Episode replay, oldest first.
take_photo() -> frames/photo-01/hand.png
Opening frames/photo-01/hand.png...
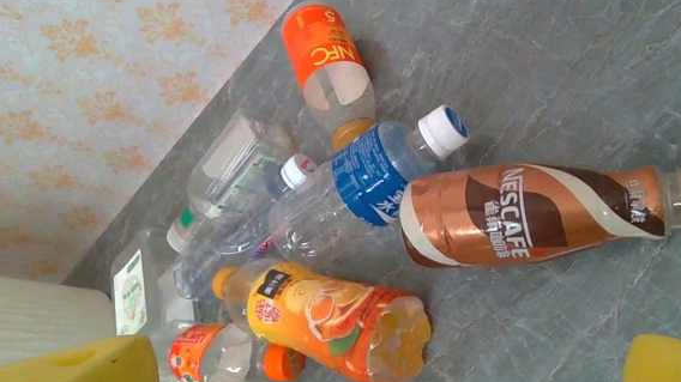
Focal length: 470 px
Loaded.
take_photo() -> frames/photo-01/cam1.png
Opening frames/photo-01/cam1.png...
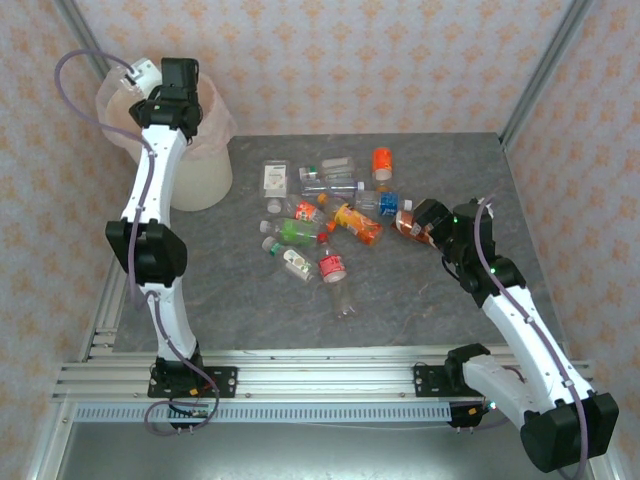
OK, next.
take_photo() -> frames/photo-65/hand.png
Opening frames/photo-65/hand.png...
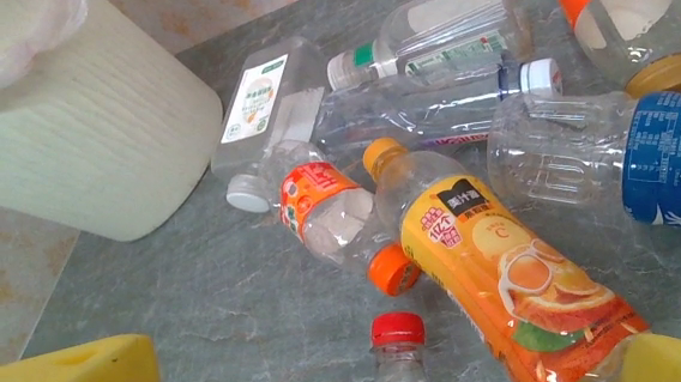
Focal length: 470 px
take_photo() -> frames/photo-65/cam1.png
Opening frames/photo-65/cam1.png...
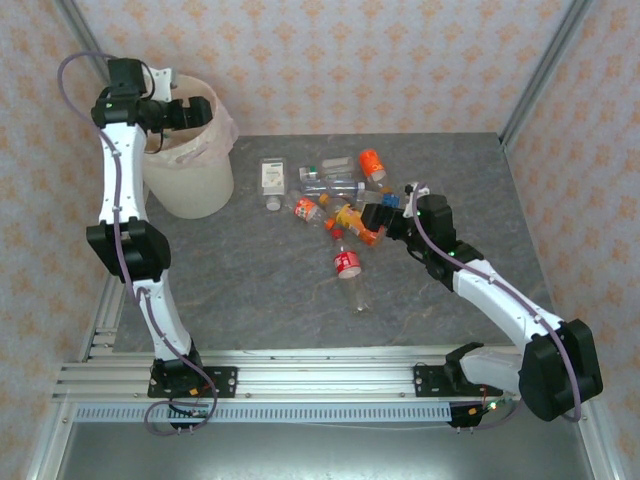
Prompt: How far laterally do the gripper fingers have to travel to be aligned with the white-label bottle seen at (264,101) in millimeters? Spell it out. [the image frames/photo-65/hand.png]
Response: left one hundred thirteen millimetres

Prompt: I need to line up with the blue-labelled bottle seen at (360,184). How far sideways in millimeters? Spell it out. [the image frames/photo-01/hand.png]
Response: left nineteen millimetres

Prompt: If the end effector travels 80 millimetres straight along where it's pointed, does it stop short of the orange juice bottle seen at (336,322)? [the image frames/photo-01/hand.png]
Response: yes

